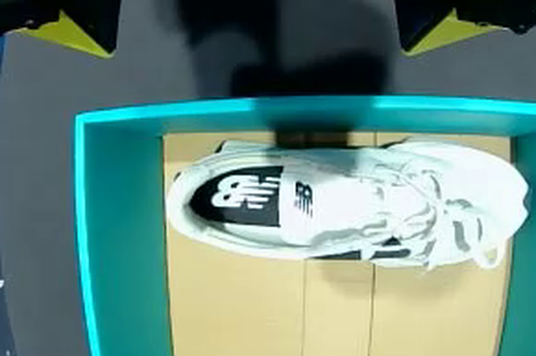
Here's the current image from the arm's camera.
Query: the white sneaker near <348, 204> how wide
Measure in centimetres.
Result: The white sneaker near <348, 204>: about 7.7 cm.
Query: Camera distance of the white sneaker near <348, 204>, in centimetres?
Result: I'd say 26.8 cm.
